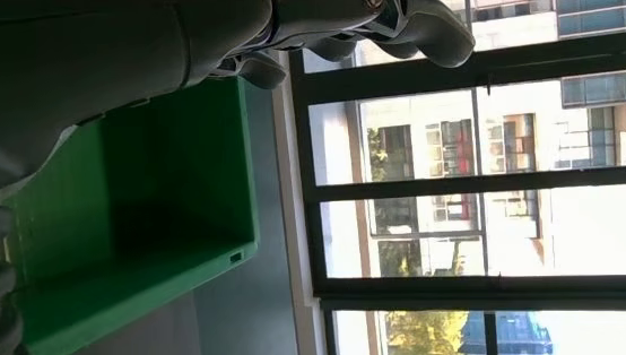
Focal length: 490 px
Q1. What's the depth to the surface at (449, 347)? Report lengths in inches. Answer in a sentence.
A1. From the viewpoint of this photo, the surface at (449, 347) is 123.7 inches away.

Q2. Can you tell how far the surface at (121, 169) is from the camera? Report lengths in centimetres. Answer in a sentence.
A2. In this image, the depth of the surface at (121, 169) is roughly 47.1 centimetres.

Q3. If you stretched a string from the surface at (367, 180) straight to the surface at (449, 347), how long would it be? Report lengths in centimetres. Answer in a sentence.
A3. The distance of the surface at (367, 180) from the surface at (449, 347) is about 121.8 centimetres.

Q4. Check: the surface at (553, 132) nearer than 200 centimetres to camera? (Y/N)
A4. N

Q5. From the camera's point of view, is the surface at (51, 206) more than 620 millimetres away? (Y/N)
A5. N

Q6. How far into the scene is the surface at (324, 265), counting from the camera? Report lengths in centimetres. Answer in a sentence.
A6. The camera is separated from the surface at (324, 265) by 320.4 centimetres.

